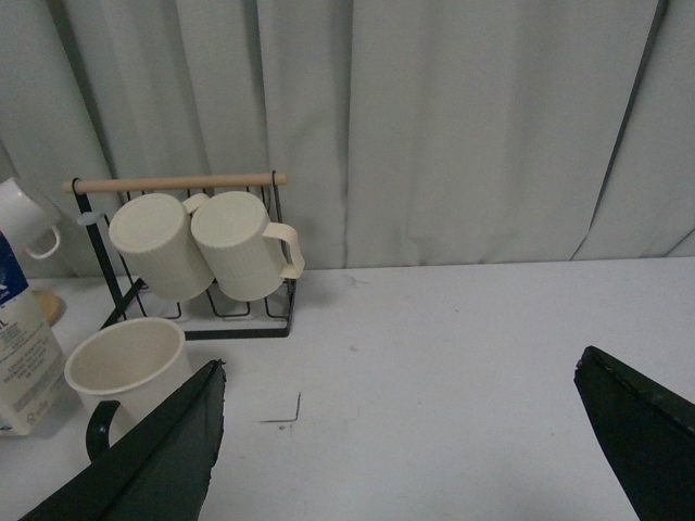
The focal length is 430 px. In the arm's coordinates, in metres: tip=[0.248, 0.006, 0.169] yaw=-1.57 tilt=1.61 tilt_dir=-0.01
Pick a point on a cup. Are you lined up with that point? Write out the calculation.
Cup: pixel (128, 370)
Going straight down, the gripper lands: below the picture
Gap right in the picture ≈ -0.221 m
Gap up in the picture ≈ 0.233 m
Picture right, in the arm's axes = (cos(yaw), sin(yaw)) = (cos(-1.57), sin(-1.57)) = (0.001, -1.000)
Picture up, in the arm's axes = (-sin(yaw), cos(yaw)) = (1.000, 0.001)
Move = gap right × picture right + gap up × picture up = -0.221 × (0.001, -1.000) + 0.233 × (1.000, 0.001) = (0.233, 0.221) m
Goal = tip + move = (0.248, 0.006) + (0.233, 0.221) = (0.481, 0.227) m
Length of the move = √(0.233² + 0.221²) = 0.321 m
Lined up (within 0.02 m)? 0.321 ≥ 0.02, so no
